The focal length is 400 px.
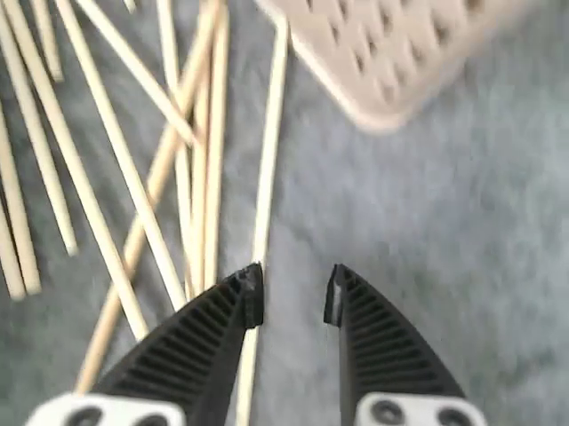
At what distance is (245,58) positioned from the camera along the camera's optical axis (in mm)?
190

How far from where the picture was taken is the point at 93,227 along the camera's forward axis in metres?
0.17

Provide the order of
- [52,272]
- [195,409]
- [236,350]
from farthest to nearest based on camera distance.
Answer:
[52,272] → [236,350] → [195,409]

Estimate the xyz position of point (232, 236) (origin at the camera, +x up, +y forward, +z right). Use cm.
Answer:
(-1.0, 18.3, -2.8)

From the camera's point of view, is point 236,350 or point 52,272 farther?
point 52,272

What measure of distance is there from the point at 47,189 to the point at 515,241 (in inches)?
8.63

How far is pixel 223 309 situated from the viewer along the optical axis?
0.11 metres

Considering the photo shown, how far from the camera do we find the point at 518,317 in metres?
0.20

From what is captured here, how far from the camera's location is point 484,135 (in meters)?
0.20

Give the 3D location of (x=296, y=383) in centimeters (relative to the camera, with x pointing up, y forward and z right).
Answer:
(-7.8, 18.3, 0.2)

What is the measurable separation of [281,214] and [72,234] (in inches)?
3.64

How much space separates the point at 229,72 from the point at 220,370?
0.14 metres

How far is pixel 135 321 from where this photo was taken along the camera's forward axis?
17.0 cm

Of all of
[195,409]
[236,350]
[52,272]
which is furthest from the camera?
[52,272]

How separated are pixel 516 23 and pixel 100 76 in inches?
8.10

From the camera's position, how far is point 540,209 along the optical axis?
20.1 cm

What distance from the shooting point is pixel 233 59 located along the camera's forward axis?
189mm

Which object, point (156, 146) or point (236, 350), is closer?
point (236, 350)

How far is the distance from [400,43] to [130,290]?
144mm

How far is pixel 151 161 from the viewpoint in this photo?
0.18 m

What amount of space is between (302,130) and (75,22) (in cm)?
11.1

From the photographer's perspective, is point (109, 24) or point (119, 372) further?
point (109, 24)

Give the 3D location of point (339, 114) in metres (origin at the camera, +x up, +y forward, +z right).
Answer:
(0.048, 0.193, 0.022)
